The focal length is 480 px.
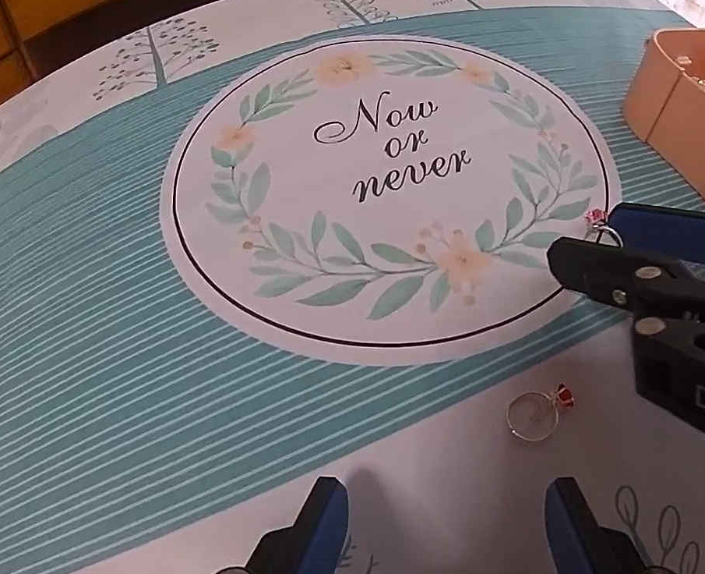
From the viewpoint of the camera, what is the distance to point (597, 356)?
0.483 feet

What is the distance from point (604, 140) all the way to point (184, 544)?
0.247 meters

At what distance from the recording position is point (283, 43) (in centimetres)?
26.4

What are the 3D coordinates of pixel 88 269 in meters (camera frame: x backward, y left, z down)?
(-0.183, 0.114, -0.011)

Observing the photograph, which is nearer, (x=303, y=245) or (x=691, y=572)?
(x=691, y=572)

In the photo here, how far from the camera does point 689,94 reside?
16.9cm

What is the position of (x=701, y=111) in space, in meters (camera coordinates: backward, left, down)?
(-0.166, -0.152, -0.088)

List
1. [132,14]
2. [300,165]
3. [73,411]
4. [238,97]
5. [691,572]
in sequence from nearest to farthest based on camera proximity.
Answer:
1. [691,572]
2. [73,411]
3. [300,165]
4. [238,97]
5. [132,14]

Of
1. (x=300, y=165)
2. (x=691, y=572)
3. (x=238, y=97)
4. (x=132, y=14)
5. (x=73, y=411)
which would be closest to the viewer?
(x=691, y=572)

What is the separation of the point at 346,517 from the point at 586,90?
24.6cm

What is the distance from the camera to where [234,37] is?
0.903 ft

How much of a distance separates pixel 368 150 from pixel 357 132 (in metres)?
0.014

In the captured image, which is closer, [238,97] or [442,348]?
[442,348]

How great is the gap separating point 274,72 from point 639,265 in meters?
0.210

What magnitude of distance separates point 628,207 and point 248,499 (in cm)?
16.5

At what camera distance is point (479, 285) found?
165 mm

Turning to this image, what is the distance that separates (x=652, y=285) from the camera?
104mm

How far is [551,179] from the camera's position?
192mm

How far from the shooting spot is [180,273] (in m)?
0.177

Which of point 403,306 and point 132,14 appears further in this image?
point 132,14

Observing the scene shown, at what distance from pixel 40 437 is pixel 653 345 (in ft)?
0.646

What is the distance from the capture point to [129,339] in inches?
6.46

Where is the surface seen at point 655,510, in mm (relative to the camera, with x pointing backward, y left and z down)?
(-117, -94, 70)
